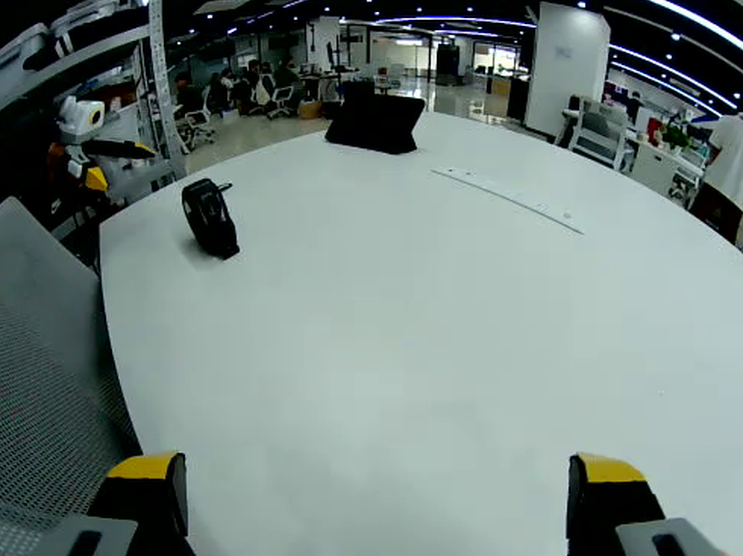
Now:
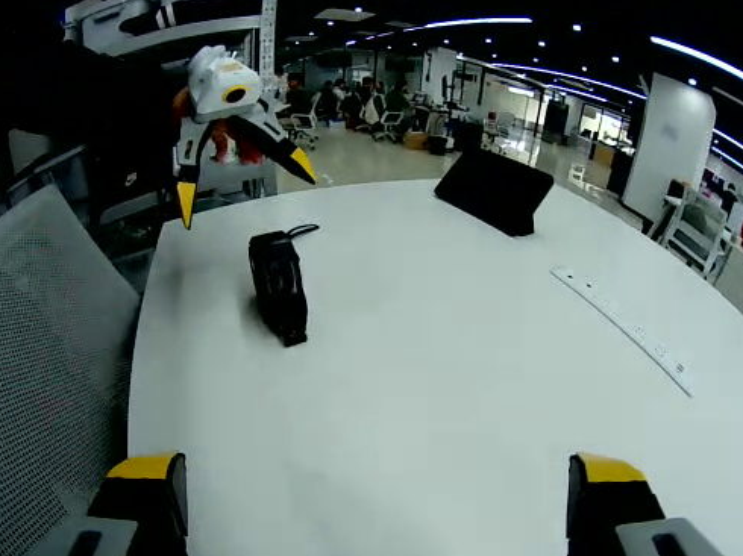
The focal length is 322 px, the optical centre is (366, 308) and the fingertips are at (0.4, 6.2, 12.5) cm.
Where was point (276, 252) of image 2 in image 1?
[204, 188]
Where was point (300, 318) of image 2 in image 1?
[231, 236]
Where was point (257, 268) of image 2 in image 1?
[191, 209]
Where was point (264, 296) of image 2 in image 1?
[200, 229]
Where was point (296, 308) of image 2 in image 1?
[227, 233]
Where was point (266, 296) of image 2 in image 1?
[202, 228]
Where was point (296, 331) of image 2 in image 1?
[230, 246]
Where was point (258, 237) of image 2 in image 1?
[188, 186]
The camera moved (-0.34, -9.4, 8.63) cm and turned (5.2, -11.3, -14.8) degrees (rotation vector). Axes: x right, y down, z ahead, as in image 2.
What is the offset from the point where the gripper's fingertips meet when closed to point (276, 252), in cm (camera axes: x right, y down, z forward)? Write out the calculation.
Same point in image 1: (204, 188)
Lens distortion: too large to triangulate
Estimated depth ≈ 29.4 cm
Right of the camera ≈ -8.5 cm
Down from the camera ≈ -5.3 cm
Offset = (right, down, depth) - fingertips = (-8.5, -5.3, 29.4) - (0.4, 6.2, 12.5) = (-8.9, -11.5, 16.9) cm
If I closed now, would that point be between the fingertips? no
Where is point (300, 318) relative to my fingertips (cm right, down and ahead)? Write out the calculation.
Same point in image 1: (231, 236)
Lens distortion: too large to triangulate
Estimated depth ≈ 31.2 cm
Right of the camera ≈ -6.5 cm
Down from the camera ≈ 1.1 cm
Offset = (right, down, depth) - fingertips = (-6.5, 1.1, 31.2) - (0.4, 6.2, 12.5) = (-6.9, -5.1, 18.7) cm
If I closed now, would that point be between the fingertips? no
